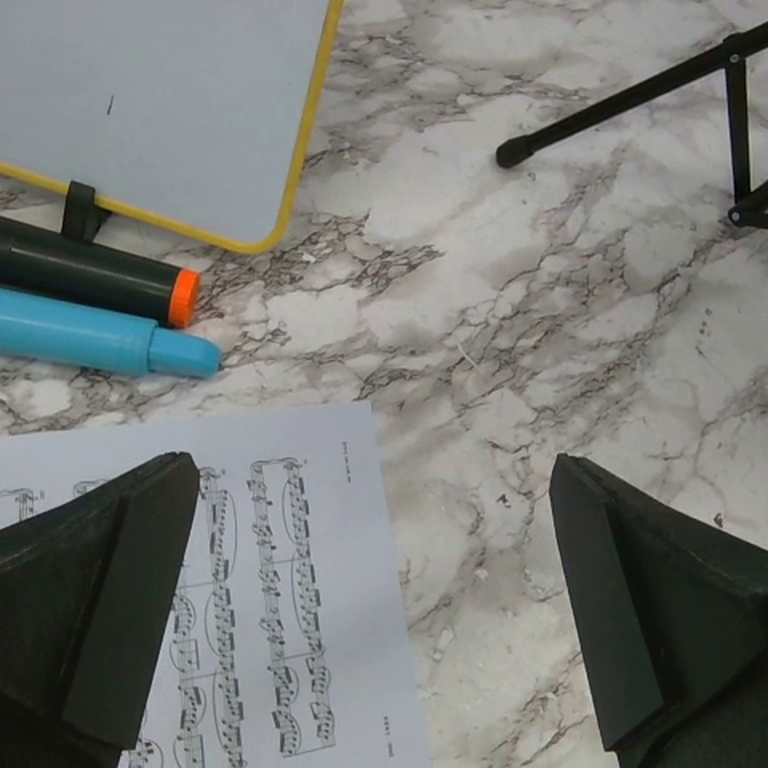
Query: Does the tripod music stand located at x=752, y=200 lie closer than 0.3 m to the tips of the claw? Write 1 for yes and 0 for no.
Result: 0
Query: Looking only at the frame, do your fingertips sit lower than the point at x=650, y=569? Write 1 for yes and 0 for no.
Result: 0
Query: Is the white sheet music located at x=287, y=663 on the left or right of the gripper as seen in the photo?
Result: left
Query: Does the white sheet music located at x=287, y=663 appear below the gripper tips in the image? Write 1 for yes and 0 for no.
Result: 1
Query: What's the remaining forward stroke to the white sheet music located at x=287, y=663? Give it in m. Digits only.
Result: 0.020
